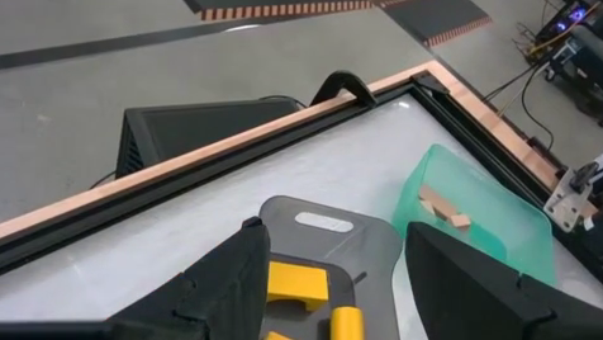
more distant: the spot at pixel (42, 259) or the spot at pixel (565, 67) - the spot at pixel (565, 67)
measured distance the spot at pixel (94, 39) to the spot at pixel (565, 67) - 5ft
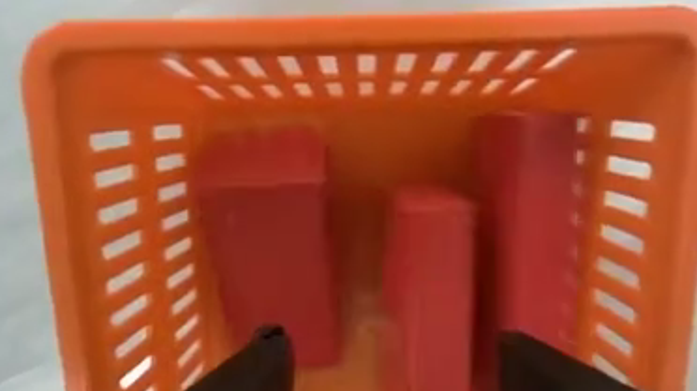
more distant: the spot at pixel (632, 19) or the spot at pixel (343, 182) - the spot at pixel (343, 182)
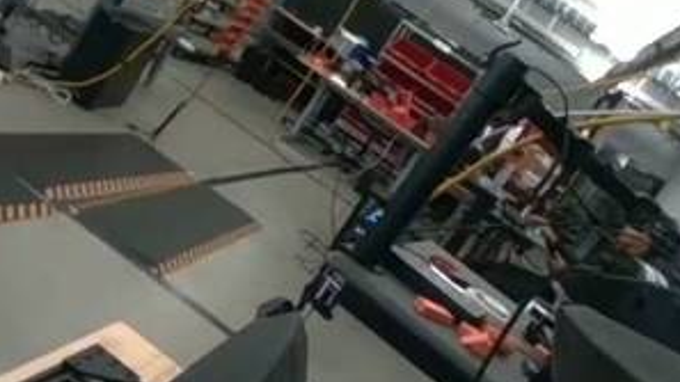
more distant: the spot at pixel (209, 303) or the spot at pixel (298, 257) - the spot at pixel (298, 257)
